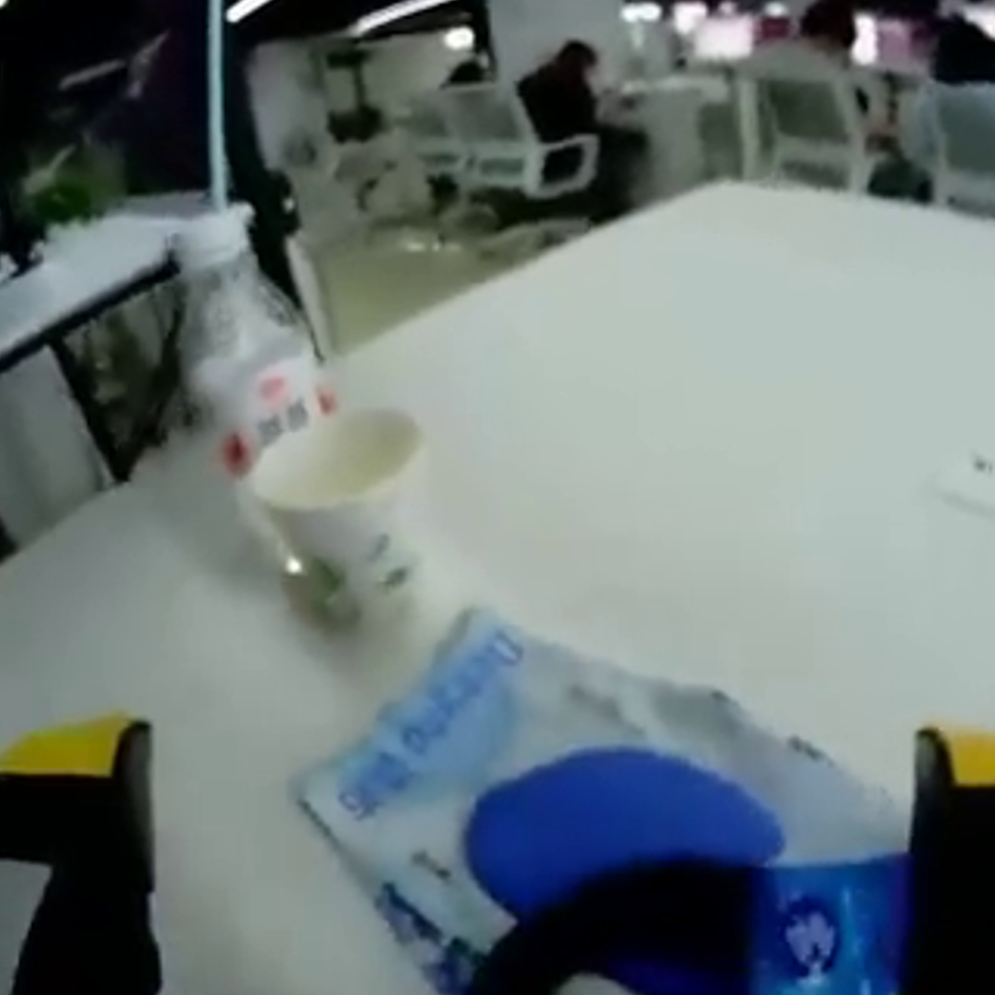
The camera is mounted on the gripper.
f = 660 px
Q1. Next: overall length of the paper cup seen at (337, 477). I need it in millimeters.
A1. About 85 mm

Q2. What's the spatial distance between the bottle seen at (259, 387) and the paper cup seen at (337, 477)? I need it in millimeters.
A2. About 51 mm

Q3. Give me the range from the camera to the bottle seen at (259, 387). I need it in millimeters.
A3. About 261 mm

